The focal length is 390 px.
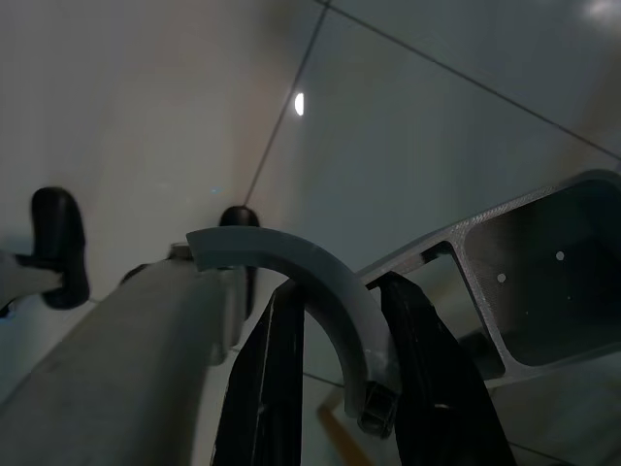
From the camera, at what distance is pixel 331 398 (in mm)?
657

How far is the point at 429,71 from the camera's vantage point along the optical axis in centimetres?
64.4

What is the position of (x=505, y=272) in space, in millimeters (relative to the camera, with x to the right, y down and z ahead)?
(58, 13, 116)

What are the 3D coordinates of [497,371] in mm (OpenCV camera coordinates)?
(55, 42, 115)

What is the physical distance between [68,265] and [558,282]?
26.54 inches

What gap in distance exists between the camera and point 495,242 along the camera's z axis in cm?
11.8

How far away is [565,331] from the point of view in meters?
0.115

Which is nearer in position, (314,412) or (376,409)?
(376,409)

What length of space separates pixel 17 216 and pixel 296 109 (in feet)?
1.495

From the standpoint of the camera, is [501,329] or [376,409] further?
[501,329]

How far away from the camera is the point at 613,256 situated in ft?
0.376

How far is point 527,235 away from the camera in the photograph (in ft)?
0.392

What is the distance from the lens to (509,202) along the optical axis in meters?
0.122

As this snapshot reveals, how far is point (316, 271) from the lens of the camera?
87 mm

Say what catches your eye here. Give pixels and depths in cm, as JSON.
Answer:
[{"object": "grey curved strip", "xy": [282, 248], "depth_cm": 9.0}]

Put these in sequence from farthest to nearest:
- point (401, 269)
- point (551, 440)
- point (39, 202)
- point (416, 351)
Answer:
point (551, 440), point (39, 202), point (401, 269), point (416, 351)
